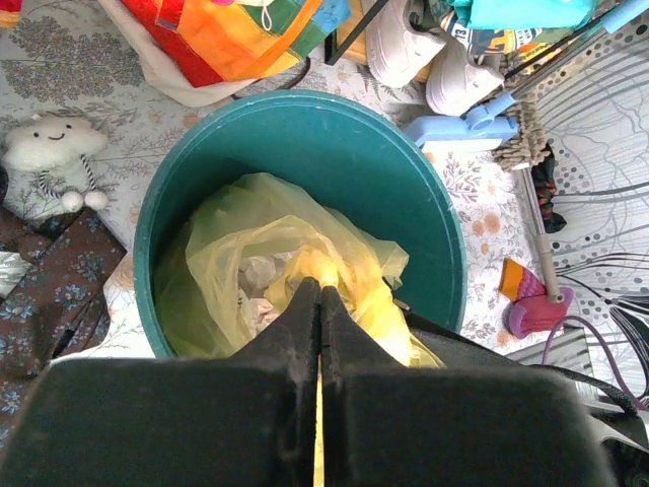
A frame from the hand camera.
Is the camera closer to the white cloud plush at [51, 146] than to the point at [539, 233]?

Yes

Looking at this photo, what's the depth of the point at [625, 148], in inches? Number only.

27.8

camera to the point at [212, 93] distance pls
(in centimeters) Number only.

50.2

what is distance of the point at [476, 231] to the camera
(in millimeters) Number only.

710

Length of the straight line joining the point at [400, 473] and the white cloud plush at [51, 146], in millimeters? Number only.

483

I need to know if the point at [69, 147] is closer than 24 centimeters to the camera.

No

